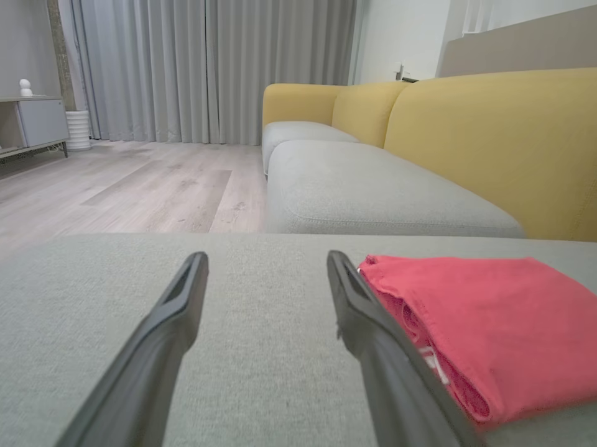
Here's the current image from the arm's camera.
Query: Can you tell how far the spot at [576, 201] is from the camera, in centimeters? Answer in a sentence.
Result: I'd estimate 68.4 centimetres.
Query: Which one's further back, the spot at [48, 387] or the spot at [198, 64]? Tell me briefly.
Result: The spot at [198, 64].
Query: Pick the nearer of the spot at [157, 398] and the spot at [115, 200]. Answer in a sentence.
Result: It's the spot at [157, 398].
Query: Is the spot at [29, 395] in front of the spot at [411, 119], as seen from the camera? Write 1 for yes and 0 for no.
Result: 1
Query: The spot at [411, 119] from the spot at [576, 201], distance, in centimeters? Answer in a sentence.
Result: My estimate is 83.6 centimetres.
